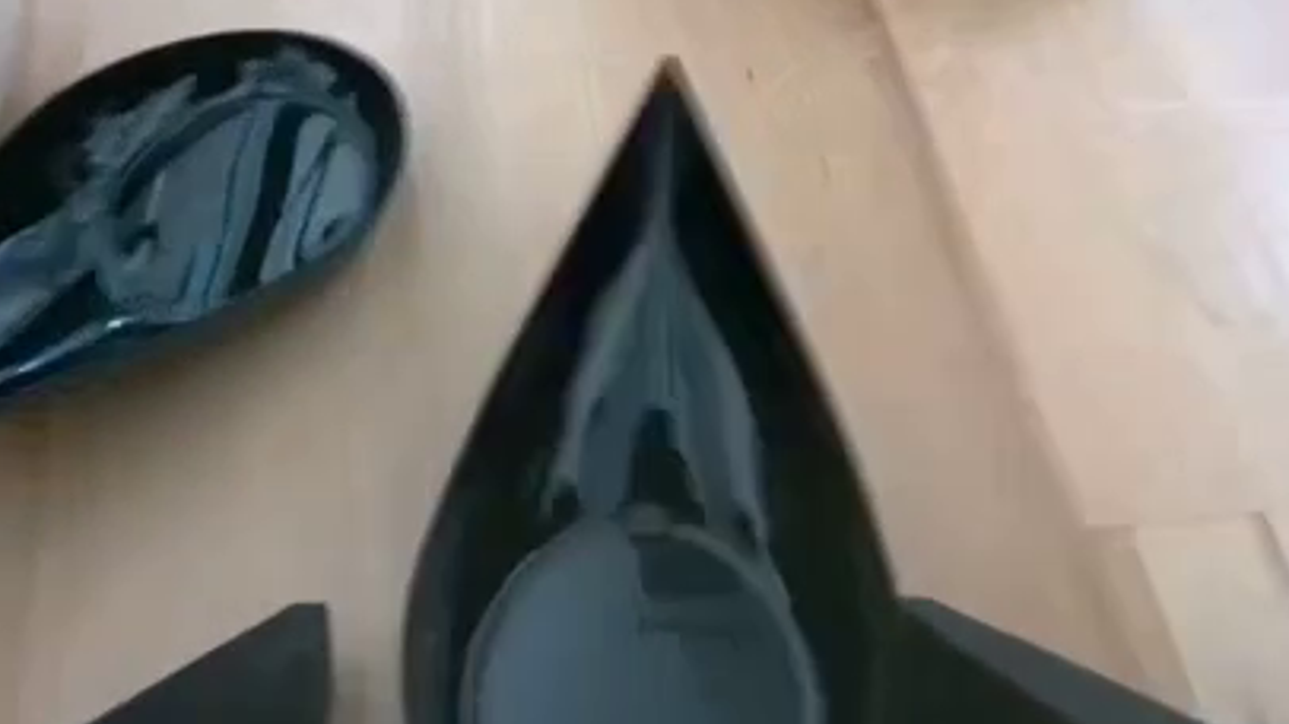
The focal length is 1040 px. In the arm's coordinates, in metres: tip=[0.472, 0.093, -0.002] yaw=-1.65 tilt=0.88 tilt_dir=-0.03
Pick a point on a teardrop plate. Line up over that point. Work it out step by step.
Teardrop plate: at (658, 589)
Going straight down, the gripper lands at: (618, 643)
Error right in the image: about 0.004 m
Error up in the image: about 0.002 m
Image right, in the arm's axes = (cos(yaw), sin(yaw)) = (cos(-1.65), sin(-1.65)) = (-0.079, -0.997)
Image up, in the arm's axes = (-sin(yaw), cos(yaw)) = (0.997, -0.079)
Move = error right * image right + error up * image up = 0.004 * (-0.079, -0.997) + 0.002 * (0.997, -0.079) = (0.002, -0.004) m
Target = tip + move = (0.472, 0.093) + (0.002, -0.004) = (0.474, 0.089) m
Distance to move = sqrt(0.002^2 + (-0.004)^2) = 0.004 m
Lined up before the move (within 0.02 m)? 0.004 < 0.02, so yes
